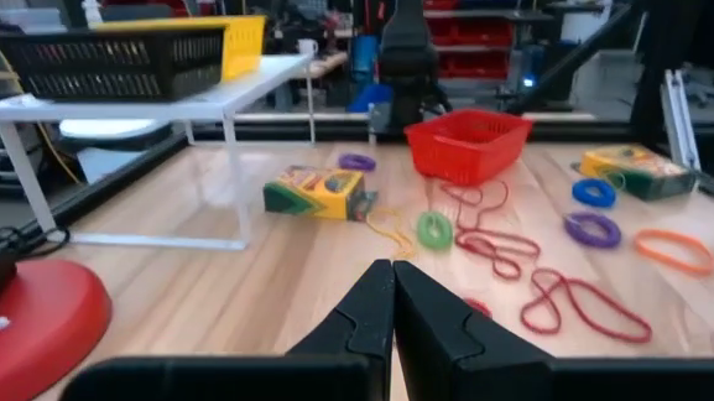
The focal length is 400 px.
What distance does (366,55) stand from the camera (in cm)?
332.4

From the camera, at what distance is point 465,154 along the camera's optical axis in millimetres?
477

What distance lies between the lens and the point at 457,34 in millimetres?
3732

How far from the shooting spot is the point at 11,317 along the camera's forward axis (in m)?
0.262

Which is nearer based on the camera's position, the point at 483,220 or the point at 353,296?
the point at 353,296

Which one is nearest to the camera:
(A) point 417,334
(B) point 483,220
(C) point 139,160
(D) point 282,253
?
(A) point 417,334

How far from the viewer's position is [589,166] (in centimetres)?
50.2

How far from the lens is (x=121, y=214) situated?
452mm

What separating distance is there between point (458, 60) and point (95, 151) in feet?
10.346

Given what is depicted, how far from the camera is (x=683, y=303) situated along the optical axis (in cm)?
29.4

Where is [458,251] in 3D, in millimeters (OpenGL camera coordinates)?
(93, -47, -366)

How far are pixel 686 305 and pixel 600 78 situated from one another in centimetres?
401.8

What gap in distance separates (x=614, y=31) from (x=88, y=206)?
0.719 m

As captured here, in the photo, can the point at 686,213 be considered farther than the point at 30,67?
Yes

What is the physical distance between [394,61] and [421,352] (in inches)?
22.46

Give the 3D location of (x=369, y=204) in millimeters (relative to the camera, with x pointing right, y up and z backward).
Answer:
(14, -5, -454)

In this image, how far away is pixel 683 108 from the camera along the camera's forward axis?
54.6 cm

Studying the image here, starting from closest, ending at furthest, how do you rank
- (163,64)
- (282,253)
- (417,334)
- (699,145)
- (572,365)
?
(572,365), (417,334), (163,64), (282,253), (699,145)

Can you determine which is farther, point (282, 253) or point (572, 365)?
point (282, 253)

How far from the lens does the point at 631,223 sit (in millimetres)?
401

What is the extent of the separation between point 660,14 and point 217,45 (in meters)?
0.578

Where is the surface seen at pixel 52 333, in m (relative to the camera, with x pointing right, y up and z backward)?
(-0.195, -0.085, -0.251)

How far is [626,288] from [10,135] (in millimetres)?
543
